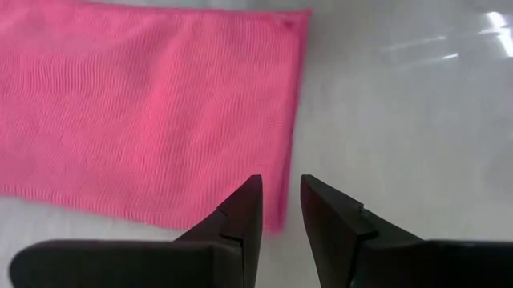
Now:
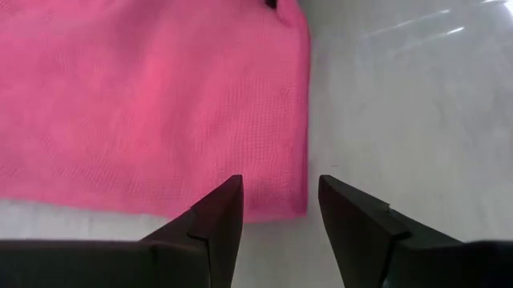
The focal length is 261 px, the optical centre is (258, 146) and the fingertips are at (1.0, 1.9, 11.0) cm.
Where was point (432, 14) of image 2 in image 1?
[430, 40]
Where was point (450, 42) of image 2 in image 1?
[444, 66]
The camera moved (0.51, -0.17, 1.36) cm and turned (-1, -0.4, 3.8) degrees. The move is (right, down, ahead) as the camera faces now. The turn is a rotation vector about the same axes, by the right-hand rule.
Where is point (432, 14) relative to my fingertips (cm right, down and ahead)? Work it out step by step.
Same point in image 1: (430, 40)
Lens distortion: small
Without the rotation = (430, 40) rotated by (1, 0.4, -3.8) degrees = (426, 23)
Disparity in y = 23 - 14 = 9 px, too small to triangulate
Estimated depth ≈ 13.9 cm
Right of the camera ≈ 9.4 cm
Down from the camera ≈ -7.2 cm
From the fingertips = (right, down, depth) - fingertips = (9.4, -7.2, 13.9) - (1.0, 1.9, 11.0) = (8.4, -9.1, 2.9) cm
Would closing now pinch that exact spot? no
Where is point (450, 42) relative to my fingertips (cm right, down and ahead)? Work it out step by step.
Same point in image 1: (444, 66)
Lens distortion: small
Without the rotation = (444, 66) rotated by (1, 0.4, -3.8) degrees = (442, 48)
Disparity in x = 442 - 450 = -8 px, too small to triangulate
Estimated depth ≈ 13.3 cm
Right of the camera ≈ 9.9 cm
Down from the camera ≈ -5.4 cm
From the fingertips = (right, down, depth) - fingertips = (9.9, -5.4, 13.3) - (1.0, 1.9, 11.0) = (8.9, -7.3, 2.3) cm
Would closing now pinch that exact spot? no
